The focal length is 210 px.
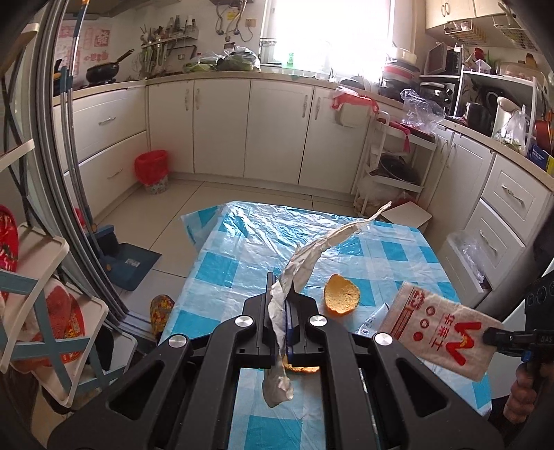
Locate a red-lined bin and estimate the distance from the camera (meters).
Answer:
(151, 170), 1.168 meters

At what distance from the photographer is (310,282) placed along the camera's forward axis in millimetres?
320

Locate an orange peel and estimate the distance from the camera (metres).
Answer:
[341,294], 0.289 metres

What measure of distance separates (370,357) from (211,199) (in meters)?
1.327

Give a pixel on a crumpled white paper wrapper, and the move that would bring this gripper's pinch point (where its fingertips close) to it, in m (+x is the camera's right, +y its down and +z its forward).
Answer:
(305, 260), offset (0.016, -0.016, -0.019)

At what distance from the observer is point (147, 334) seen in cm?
56.1

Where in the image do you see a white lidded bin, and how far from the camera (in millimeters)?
(407,215), 895 millimeters

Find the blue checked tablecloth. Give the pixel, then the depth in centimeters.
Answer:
(381,249), 39.8 centimeters

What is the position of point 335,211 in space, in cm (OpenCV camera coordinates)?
(39.1, -8.6, 134.7)

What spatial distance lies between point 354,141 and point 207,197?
0.991 m

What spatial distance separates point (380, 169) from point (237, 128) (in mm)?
894

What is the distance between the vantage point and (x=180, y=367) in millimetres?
51

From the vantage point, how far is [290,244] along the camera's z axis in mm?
386

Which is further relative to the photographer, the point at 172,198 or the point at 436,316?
the point at 172,198

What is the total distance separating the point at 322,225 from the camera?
44.4 cm

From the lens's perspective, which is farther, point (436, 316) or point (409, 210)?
point (409, 210)

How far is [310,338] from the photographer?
0.071 meters

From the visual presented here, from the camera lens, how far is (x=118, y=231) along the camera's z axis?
0.945 m

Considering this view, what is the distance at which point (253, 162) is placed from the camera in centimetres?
134.9

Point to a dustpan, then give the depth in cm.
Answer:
[128,256], 79.8 cm

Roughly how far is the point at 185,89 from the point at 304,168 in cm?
94.4

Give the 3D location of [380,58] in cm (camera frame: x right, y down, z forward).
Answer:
(85.9, -136.3, 118.4)

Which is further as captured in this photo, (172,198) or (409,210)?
(172,198)
